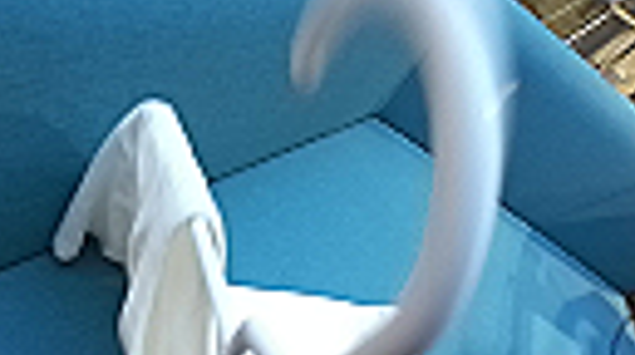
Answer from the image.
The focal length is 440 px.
Point <223, 199> — depth? A rough figure will do. -> 0.62 m.
Between point <337, 288> and point <622, 352>, how far is it? A rough figure will do. -> 0.85 m.
What's the 3D distance point <627, 140> to point <223, 199>? A rough figure will do. -> 0.87 m.
Find the depth of point <622, 352>. A rough figure will do. -> 1.07 m.
Between point <337, 288> and point <558, 352>, which is further from where the shot was taken? -> Point <558, 352>.
Is point <219, 194> further back in the scene than point <105, 327>? -> Yep.
Looking at this photo, what's the depth of point <627, 140>? A rough figure will do. -> 0.98 m.
I'm wondering how far point <219, 194> is from point <558, 352>. A rough figure will do. -> 0.78 m.
